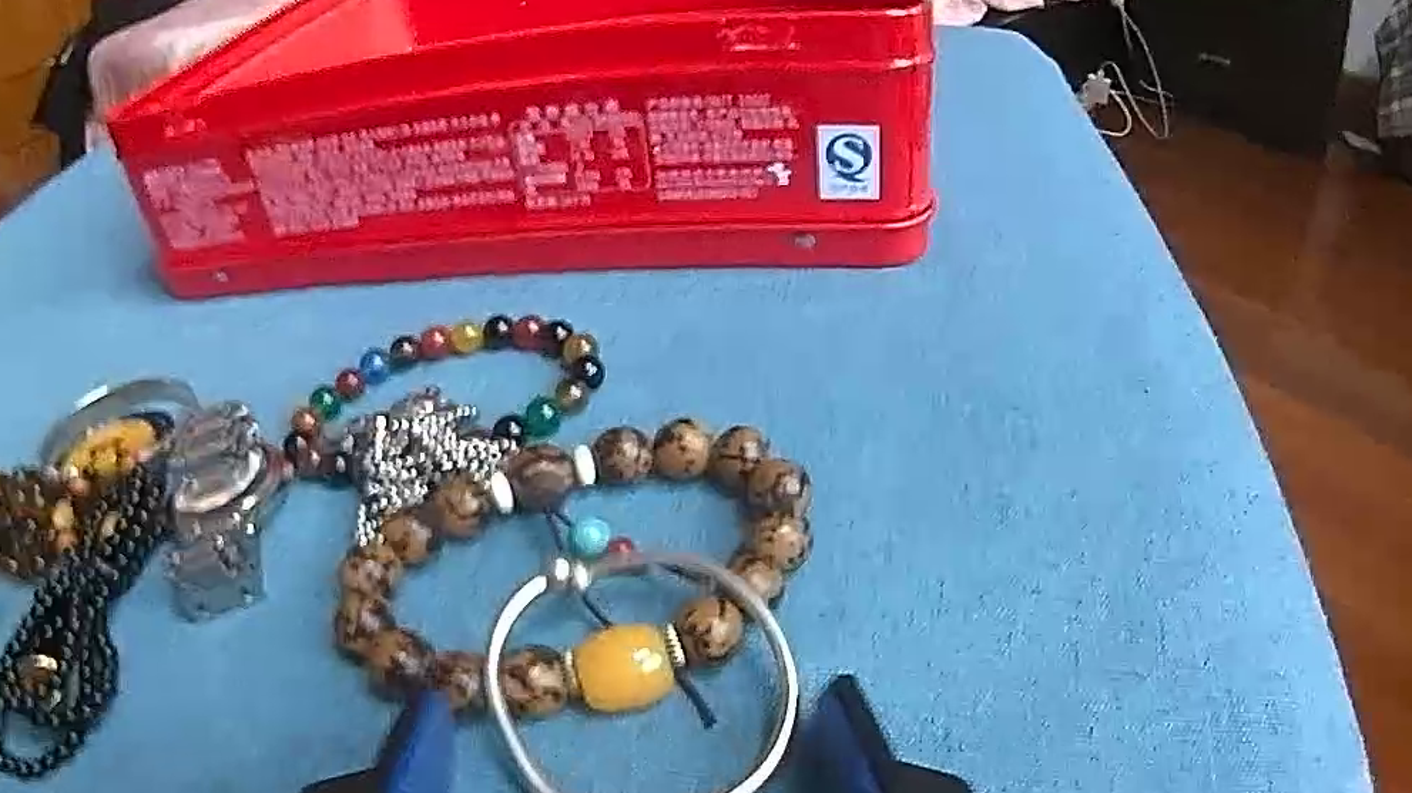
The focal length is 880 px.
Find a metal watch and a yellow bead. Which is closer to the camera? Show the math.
Metal watch: pixel (231, 477), depth ≈ 17.2 cm
Yellow bead: pixel (619, 664), depth ≈ 12.9 cm
Comparison: 12.9 < 17.2
Closer to the camera: yellow bead
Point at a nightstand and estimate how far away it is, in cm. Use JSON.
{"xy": [1244, 9], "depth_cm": 127.2}
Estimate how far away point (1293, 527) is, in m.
0.135
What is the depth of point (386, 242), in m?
0.233
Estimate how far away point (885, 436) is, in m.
0.169
